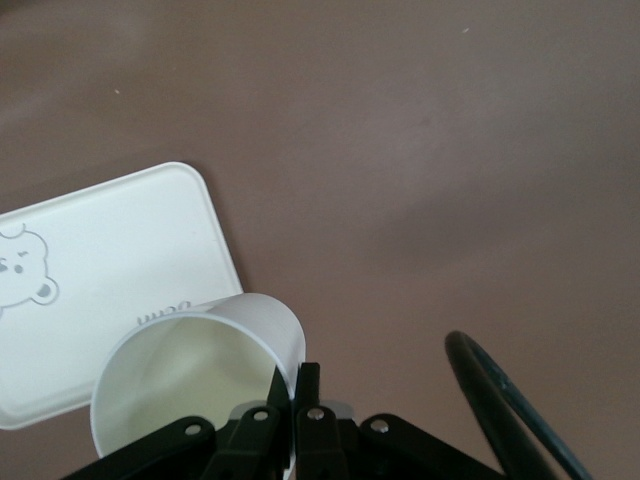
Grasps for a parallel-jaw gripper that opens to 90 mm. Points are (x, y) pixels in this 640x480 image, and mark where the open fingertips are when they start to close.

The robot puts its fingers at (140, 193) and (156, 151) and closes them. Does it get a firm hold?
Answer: Yes

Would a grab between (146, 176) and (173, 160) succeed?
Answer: No

